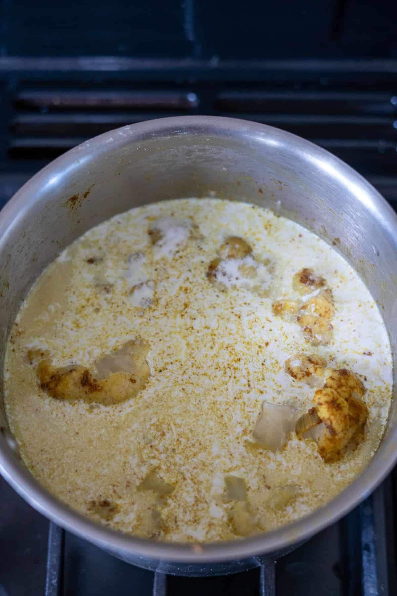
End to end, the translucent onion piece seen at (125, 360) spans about 1 inch.
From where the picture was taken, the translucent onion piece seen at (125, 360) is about 17 inches away.
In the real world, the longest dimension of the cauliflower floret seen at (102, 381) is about 2 inches.
